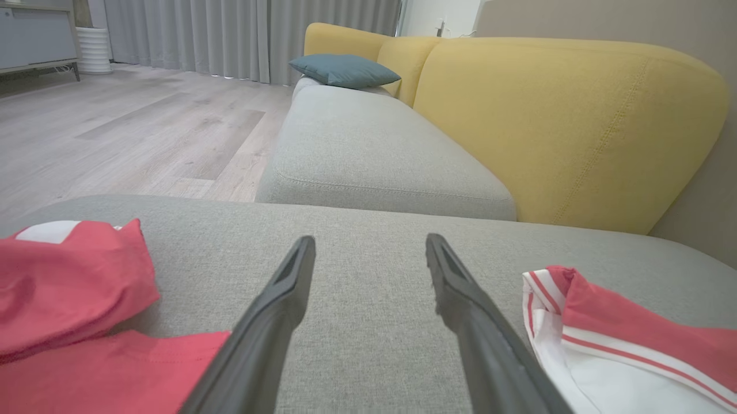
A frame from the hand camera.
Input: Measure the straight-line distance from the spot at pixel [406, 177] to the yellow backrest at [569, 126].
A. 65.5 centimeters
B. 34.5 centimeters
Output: B
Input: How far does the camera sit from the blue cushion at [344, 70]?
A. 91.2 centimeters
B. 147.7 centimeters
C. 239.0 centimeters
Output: B
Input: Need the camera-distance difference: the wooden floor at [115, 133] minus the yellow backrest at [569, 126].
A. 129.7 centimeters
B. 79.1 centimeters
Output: B
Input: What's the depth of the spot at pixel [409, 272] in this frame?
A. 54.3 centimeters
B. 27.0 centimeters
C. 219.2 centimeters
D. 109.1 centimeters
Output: B
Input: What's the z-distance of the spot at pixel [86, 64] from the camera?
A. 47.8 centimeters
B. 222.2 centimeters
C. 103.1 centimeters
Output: B
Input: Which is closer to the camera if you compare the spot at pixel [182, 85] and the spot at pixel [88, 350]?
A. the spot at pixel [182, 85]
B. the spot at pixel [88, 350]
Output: B
